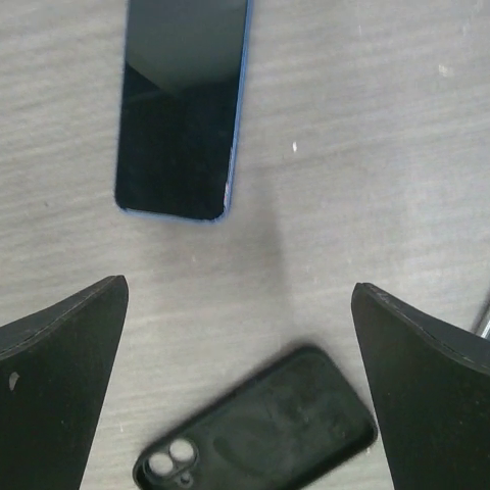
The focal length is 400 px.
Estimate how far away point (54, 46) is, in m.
0.240
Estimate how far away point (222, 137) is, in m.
0.231
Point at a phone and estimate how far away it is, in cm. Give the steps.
Pixel: (185, 46)
Edges: (122, 101), (239, 111)
Size in the image = √((239 − 122)² + (111 − 101)²) = 117 px
Physical size ≈ 7.0 cm
Depth = focal length × physical size ÷ size in the image = 400 × 7.0 ÷ 117 = 23.9 cm
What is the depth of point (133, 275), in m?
0.251
